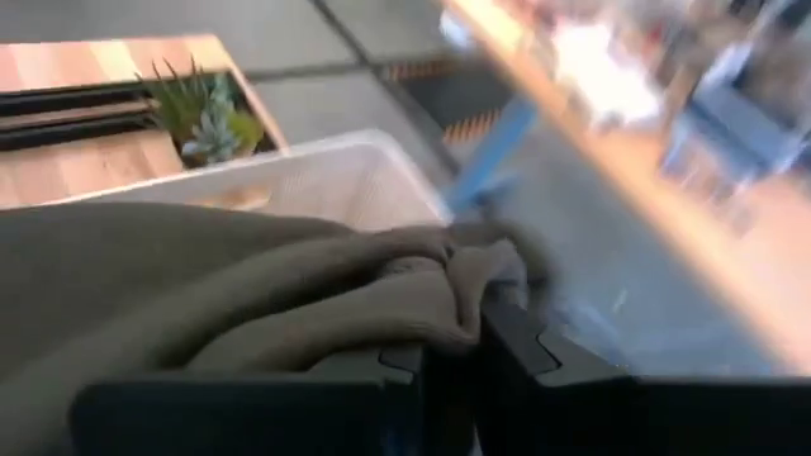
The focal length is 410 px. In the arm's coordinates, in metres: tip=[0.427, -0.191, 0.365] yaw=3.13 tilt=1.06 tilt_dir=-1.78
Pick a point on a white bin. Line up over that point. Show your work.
White bin: pixel (325, 177)
Where the gripper would land: below the picture
Offset right in the picture ≈ -0.025 m
Offset up in the picture ≈ 0.217 m
Picture right, in the arm's axes = (cos(yaw), sin(yaw)) = (cos(3.13), sin(3.13)) = (-1.000, 0.012)
Picture up, in the arm's axes = (-sin(yaw), cos(yaw)) = (-0.012, -1.000)
Move = offset right * picture right + offset up * picture up = -0.025 * (-1.000, 0.012) + 0.217 * (-0.012, -1.000) = (0.022, -0.217) m
Target = tip + move = (0.427, -0.191) + (0.022, -0.217) = (0.449, -0.408) m
Distance to move = sqrt(0.022^2 + (-0.217)^2) = 0.218 m
Already lined up (within 0.02 m)? 0.218 >= 0.02, so no
